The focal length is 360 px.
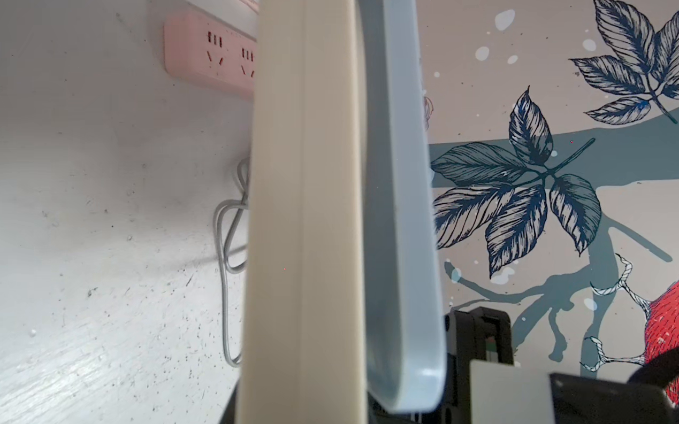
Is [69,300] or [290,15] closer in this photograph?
[290,15]

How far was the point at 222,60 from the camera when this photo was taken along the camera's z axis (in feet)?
0.91

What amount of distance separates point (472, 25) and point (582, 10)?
16.4cm

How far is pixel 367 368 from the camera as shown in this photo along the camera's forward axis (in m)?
0.08

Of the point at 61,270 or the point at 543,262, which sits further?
the point at 543,262

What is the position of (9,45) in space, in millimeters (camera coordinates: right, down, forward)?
(-174, -82, 161)

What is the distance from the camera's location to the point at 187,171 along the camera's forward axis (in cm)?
27.9

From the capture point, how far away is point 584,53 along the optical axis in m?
0.65

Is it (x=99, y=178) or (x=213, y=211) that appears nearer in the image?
(x=99, y=178)

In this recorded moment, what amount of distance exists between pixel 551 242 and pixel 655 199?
154 mm

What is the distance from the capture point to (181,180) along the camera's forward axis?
0.27 metres

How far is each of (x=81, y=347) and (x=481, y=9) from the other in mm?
771

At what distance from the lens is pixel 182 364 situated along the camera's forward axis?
0.926 feet

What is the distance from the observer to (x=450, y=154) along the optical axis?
0.75 m

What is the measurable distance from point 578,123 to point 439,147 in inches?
8.78

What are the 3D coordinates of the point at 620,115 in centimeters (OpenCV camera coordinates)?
(44.7, -15.0, 64.5)

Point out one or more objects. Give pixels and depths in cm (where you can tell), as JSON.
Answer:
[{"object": "pink power strip", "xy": [208, 52], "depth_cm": 26.1}, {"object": "blue platform", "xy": [394, 148]}]

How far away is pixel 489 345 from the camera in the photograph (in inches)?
7.51
